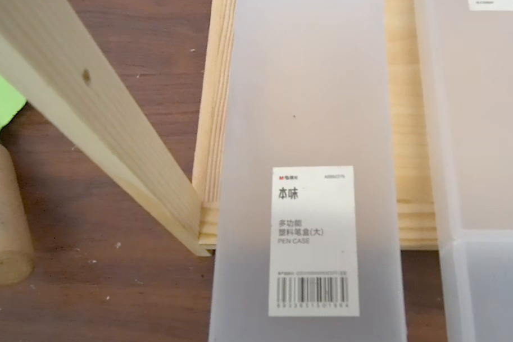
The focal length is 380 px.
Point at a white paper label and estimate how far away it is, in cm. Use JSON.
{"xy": [314, 223], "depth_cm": 14.4}
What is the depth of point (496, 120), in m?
0.161
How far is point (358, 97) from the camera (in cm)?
16.5
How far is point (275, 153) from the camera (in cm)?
15.7
